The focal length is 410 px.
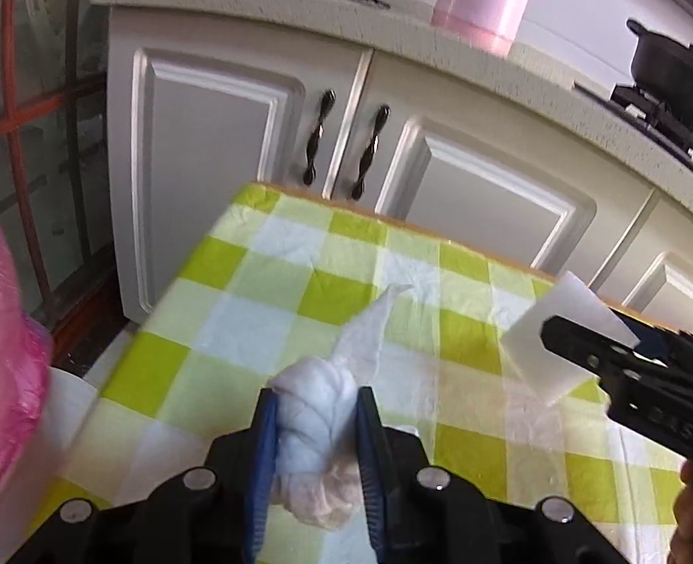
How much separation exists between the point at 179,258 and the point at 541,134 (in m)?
0.578

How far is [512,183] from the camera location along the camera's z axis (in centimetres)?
45.5

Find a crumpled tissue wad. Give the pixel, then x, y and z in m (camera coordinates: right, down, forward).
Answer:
(319, 416), at (-0.007, 0.034, 0.100)

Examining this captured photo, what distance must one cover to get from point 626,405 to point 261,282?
0.844ft

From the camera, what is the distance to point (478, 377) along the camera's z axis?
0.296m

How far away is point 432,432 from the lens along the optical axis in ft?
0.821

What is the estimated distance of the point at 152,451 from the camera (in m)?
0.193

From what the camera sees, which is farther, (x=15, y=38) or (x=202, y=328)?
(x=15, y=38)

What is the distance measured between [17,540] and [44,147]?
2.304ft

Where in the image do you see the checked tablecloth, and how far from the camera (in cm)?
(212, 329), 26.5 cm

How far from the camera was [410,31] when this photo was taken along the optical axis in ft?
1.175

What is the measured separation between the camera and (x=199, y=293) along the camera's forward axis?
0.939ft

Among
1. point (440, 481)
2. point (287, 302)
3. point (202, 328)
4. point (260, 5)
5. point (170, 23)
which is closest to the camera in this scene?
point (440, 481)

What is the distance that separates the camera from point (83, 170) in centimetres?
73.2

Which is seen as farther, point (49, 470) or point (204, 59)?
point (204, 59)

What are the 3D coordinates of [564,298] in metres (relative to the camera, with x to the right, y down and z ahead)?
(0.114, 0.008, 0.193)

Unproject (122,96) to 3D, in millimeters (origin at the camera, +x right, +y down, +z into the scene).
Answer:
(-321, -278, 495)

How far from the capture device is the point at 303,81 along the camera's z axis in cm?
43.6

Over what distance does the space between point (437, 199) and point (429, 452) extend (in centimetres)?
33.0
